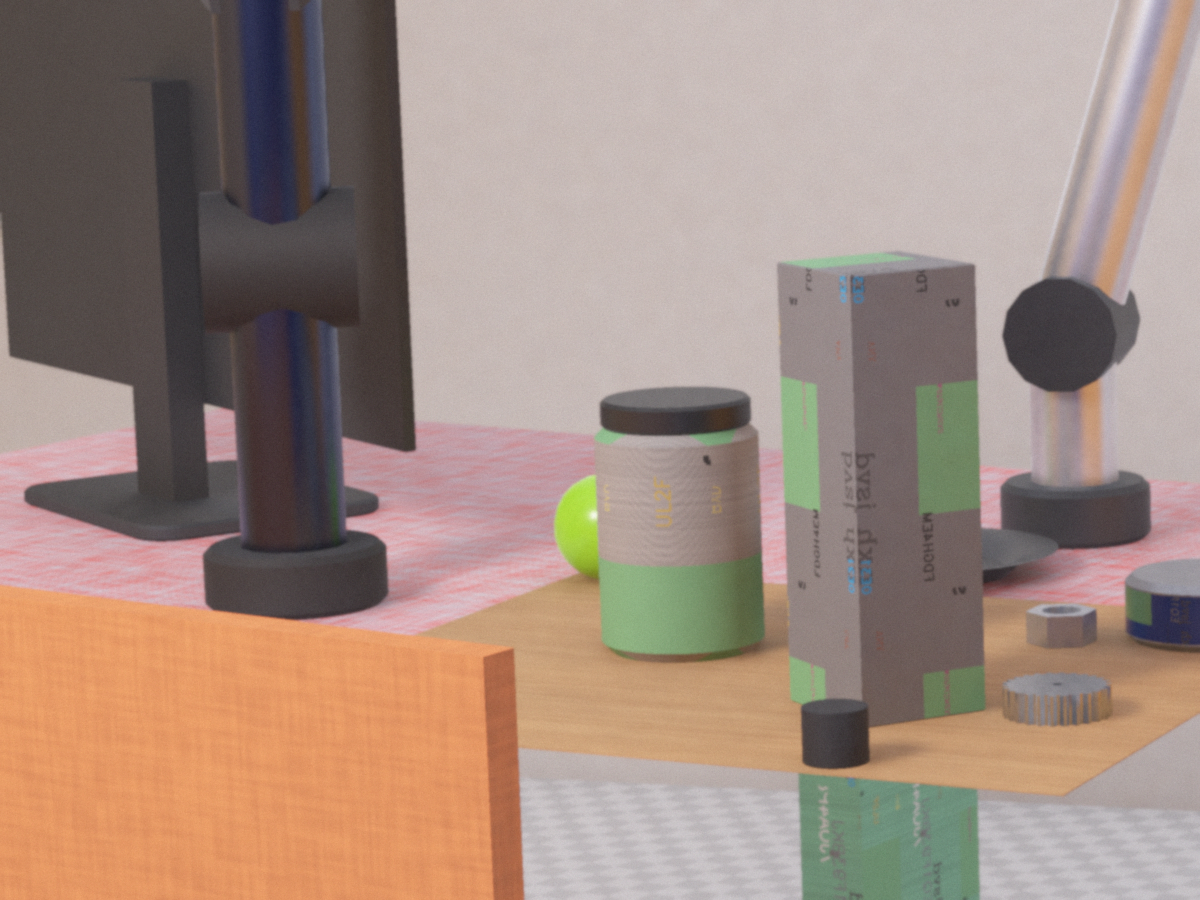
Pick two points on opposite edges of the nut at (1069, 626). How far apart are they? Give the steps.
True size ≈ 3.6 cm
Opposite edges: (1026, 626), (1096, 626)
Apparent size = 1096 - 1026 = 70 px
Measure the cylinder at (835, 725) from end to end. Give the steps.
True size ≈ 3.3 cm
Opposite edges: (835, 699), (835, 768)
Apparent size = 768 - 699 = 69 px
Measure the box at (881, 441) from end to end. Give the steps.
True size ≈ 22.8 cm
Opposite edges: (875, 253), (890, 724)
Apparent size = √((890 - 875)² + (724 - 253)²) = 471 px
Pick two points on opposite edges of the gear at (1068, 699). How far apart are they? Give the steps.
True size ≈ 5.2 cm
Opposite edges: (1002, 699), (1111, 699)
Apparent size = 1111 - 1002 = 109 px
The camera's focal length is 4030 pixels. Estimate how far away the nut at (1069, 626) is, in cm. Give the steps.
Depth = focal length × true size / apparent size = 4030 × 3.6 / 70 = 207.3 cm
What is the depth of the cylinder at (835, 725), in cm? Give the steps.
Depth = focal length × true size / apparent size = 4030 × 3.3 / 69 = 192.7 cm
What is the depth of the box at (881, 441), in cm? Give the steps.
Depth = focal length × true size / apparent size = 4030 × 22.8 / 471 = 195.1 cm
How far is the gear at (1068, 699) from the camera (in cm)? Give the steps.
Depth = focal length × true size / apparent size = 4030 × 5.2 / 109 = 192.3 cm
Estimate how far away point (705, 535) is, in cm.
208.1
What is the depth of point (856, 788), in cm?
367.8
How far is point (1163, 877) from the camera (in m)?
4.53
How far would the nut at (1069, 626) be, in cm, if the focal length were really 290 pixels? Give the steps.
Depth = focal length × true size / apparent size = 290 × 3.6 / 70 = 14.9 cm
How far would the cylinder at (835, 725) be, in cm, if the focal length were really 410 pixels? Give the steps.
Depth = focal length × true size / apparent size = 410 × 3.3 / 69 = 19.6 cm
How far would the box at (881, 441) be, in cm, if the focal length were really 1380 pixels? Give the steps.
Depth = focal length × true size / apparent size = 1380 × 22.8 / 471 = 66.8 cm
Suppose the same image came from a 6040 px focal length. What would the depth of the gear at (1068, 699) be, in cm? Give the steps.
Depth = focal length × true size / apparent size = 6040 × 5.2 / 109 = 288.1 cm
